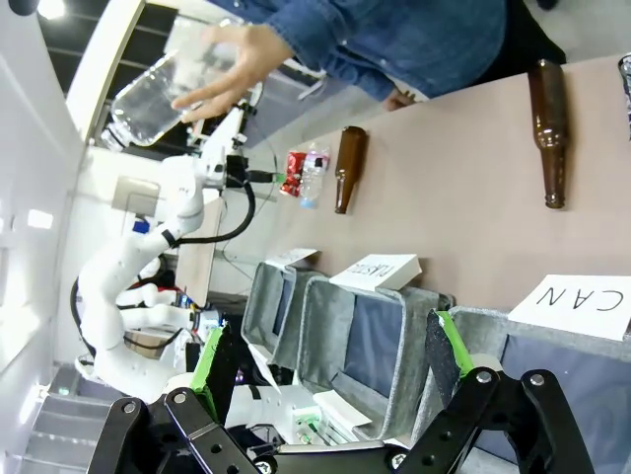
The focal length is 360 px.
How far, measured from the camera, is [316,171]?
35.49 inches

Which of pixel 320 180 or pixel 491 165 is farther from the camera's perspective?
pixel 320 180

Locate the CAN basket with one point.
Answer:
(463,326)

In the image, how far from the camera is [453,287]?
507mm

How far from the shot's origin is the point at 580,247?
34.0 centimetres

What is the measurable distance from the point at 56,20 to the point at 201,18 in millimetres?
2636

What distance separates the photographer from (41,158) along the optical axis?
3.237 meters

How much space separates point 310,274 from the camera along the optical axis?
770 mm

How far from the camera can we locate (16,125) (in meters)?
2.430

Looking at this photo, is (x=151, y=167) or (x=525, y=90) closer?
(x=525, y=90)

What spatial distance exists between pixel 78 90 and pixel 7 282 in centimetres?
337.8

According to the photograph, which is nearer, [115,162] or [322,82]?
[322,82]

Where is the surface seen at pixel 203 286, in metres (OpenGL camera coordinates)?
(-0.627, -0.235, -1.928)

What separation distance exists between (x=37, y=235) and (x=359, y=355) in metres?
4.386

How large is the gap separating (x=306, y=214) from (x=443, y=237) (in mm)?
488

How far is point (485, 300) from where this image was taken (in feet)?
1.484

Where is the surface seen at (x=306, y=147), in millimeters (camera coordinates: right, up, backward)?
(-30, 289, -1047)

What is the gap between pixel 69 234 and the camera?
4619mm
